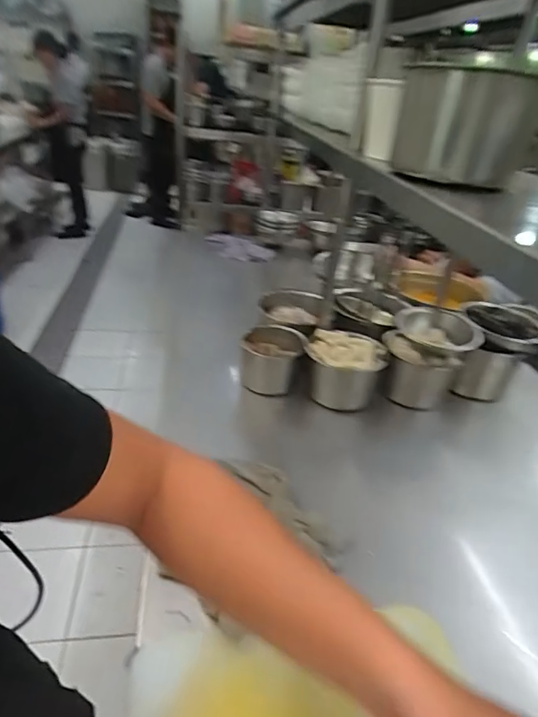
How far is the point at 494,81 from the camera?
0.508 metres

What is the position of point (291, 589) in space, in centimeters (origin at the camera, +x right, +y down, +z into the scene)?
(1.4, 14.9, 29.9)

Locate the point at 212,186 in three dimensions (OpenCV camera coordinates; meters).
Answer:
(-0.261, -0.802, 2.151)

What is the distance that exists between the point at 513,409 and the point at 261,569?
2.927 feet

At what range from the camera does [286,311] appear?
3.431 ft

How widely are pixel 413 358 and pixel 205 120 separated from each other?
4.776 ft

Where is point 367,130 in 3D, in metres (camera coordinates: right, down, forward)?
(0.190, -0.437, 0.887)

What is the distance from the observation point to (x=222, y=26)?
5.299 ft

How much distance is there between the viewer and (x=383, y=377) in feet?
2.991

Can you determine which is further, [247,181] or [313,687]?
[247,181]

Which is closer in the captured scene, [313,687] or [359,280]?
[313,687]

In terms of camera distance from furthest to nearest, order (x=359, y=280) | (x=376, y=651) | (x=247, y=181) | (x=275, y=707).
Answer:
(x=247, y=181) → (x=359, y=280) → (x=275, y=707) → (x=376, y=651)

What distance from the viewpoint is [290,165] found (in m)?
2.299

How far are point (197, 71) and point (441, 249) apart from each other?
172.1 cm

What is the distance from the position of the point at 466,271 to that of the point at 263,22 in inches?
41.53

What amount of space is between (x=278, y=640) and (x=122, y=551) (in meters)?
1.322

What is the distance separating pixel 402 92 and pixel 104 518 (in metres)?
0.667

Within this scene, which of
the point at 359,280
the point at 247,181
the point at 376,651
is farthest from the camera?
the point at 247,181

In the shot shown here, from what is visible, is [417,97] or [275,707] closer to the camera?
[275,707]

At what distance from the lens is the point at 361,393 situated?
3.011ft

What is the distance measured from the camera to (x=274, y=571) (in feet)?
1.011

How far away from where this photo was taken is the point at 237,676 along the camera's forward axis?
0.462m

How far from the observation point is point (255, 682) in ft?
1.501
